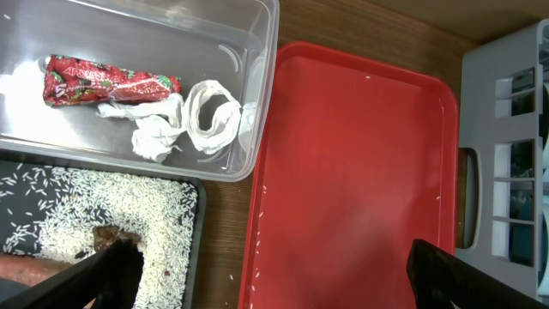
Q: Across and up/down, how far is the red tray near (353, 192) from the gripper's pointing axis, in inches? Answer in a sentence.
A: The gripper should go 4.2 inches to the right and 5.4 inches down.
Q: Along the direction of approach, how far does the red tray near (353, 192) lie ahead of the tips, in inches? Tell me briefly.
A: 9.5 inches ahead.
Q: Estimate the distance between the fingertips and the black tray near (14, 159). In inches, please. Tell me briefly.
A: 12.5 inches in a straight line.
